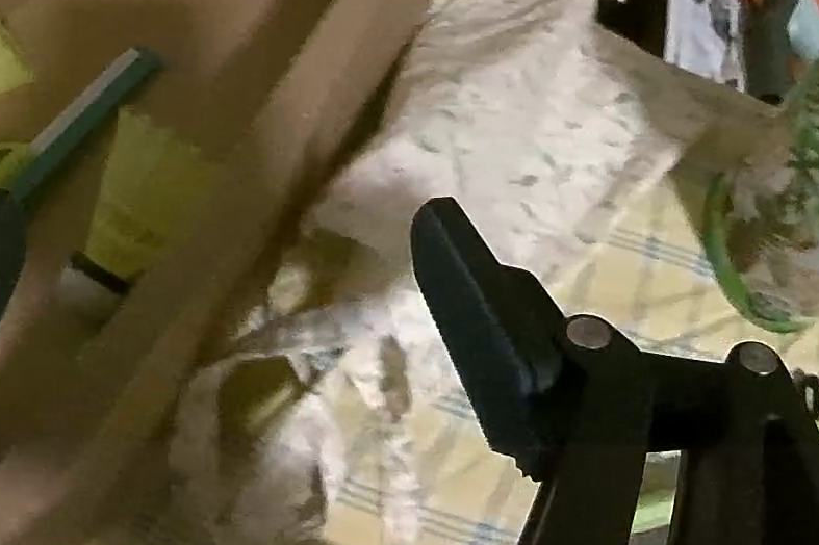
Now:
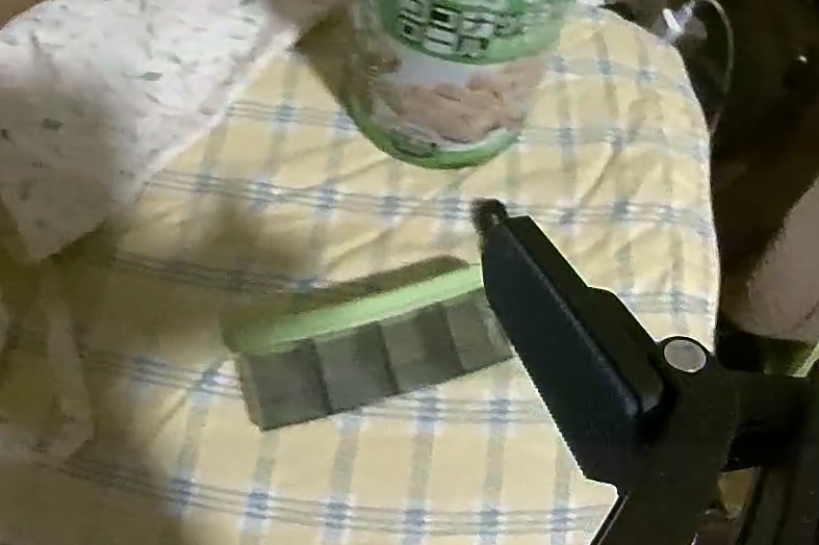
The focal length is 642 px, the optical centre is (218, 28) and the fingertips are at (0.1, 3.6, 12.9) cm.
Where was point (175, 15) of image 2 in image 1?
[549, 101]
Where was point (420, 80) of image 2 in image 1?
out of view
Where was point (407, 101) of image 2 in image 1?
[795, 278]
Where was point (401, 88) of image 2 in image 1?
[797, 266]
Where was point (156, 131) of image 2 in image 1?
[533, 255]
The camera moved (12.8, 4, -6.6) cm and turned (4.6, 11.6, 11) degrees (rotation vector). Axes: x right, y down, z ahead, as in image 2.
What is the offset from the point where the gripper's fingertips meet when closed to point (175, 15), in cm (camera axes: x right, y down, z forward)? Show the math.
In image 1: (549, 101)
Lens distortion: too large to triangulate
Depth ≈ 36.3 cm
Right of the camera = (x - centre x) × depth / focal length = (175 - 218) × 36.3 / 642 = -2.4 cm
Down from the camera = (y - centre y) × depth / focal length = (15 - 28) × 36.3 / 642 = -0.7 cm
From the fingertips = (right, down, depth) - fingertips = (-2.4, -0.7, 36.3) - (0.1, 3.6, 12.9) = (-2.5, -4.3, 23.4) cm
Would the fingertips close on that exact spot? no
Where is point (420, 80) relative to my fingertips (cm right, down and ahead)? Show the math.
In image 1: out of view, so can't triangulate
Depth ≈ 25.2 cm
Right of the camera ≈ 8.3 cm
Down from the camera ≈ 2.1 cm
From the fingertips = (right, down, depth) - fingertips = (8.3, 2.1, 25.2) - (0.1, 3.6, 12.9) = (8.2, -1.5, 12.3) cm
Would the fingertips close on that exact spot? no
